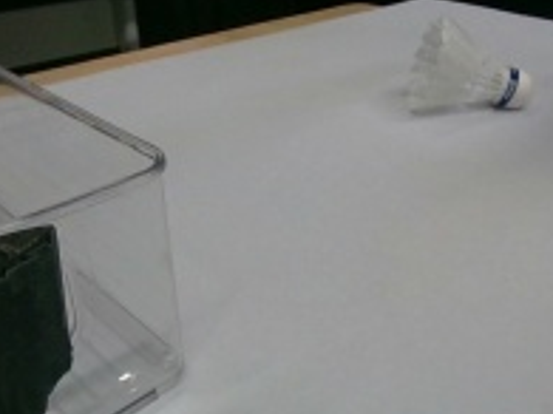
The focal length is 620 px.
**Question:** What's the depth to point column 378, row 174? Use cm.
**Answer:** 33.1

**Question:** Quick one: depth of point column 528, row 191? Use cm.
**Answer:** 31.4

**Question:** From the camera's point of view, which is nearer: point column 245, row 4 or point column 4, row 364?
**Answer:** point column 4, row 364

